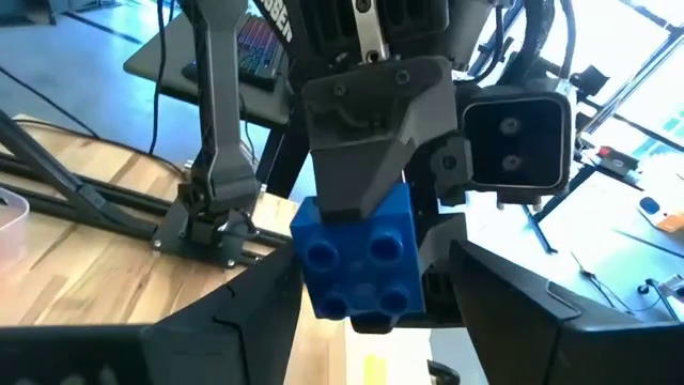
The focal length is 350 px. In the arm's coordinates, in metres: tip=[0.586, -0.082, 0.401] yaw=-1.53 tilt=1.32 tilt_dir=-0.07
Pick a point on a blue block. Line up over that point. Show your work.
Blue block: pixel (357, 256)
Where the gripper would land: (381, 252)
Offset right in the picture ≈ -0.010 m
Offset up in the picture ≈ -0.011 m
Picture right, in the arm's axes = (cos(yaw), sin(yaw)) = (cos(-1.53), sin(-1.53)) = (0.041, -0.999)
Picture up, in the arm's axes = (-sin(yaw), cos(yaw)) = (0.999, 0.041)
Move = offset right × picture right + offset up × picture up = -0.010 × (0.041, -0.999) + (-0.011) × (0.999, 0.041) = (-0.011, 0.010) m
Goal = tip + move = (0.586, -0.082) + (-0.011, 0.010) = (0.575, -0.072) m
Distance to move = √((-0.011)² + 0.010²) = 0.015 m
Lined up to begin with (within 0.02 m)? 0.015 < 0.02, so yes
